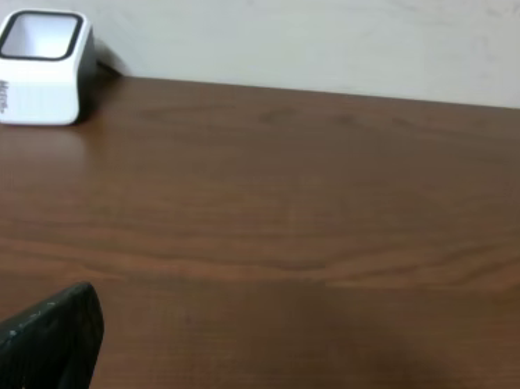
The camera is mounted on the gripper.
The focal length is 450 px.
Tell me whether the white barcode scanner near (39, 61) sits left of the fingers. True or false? true
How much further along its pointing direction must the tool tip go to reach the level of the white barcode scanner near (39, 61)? 35.2 cm
